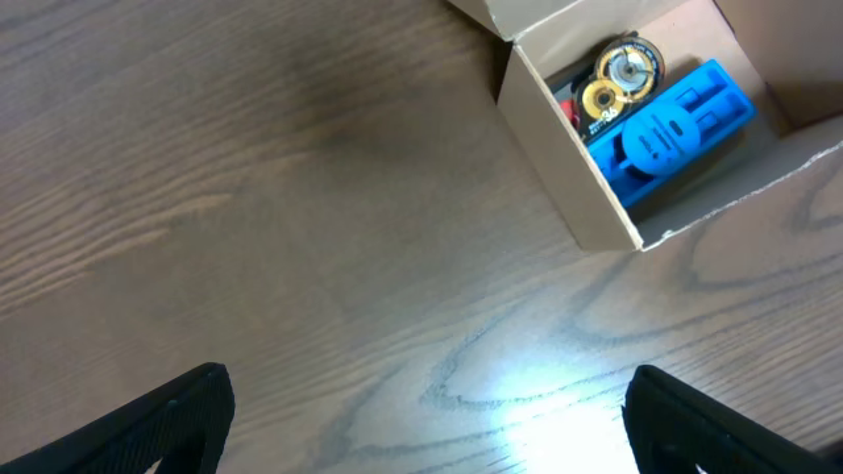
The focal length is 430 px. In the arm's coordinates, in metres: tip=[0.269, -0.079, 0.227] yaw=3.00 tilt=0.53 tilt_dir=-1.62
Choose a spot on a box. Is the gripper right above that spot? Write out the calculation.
Box: pixel (771, 38)
Going straight down, the gripper lands at: (438, 304)
Error right in the image ≈ 0.233 m
Error up in the image ≈ 0.193 m
Image right, in the arm's axes = (cos(yaw), sin(yaw)) = (cos(3.00), sin(3.00)) = (-0.990, 0.141)
Image up, in the arm's axes = (-sin(yaw), cos(yaw)) = (-0.141, -0.990)
Move = error right * image right + error up * image up = 0.233 * (-0.990, 0.141) + 0.193 * (-0.141, -0.990) = (-0.258, -0.158) m
New position = tip + move = (0.269, -0.079) + (-0.258, -0.158) = (0.011, -0.237) m
Distance to move = sqrt((-0.258)^2 + (-0.158)^2) = 0.303 m
Lined up (within 0.02 m)? 0.303 >= 0.02, so no
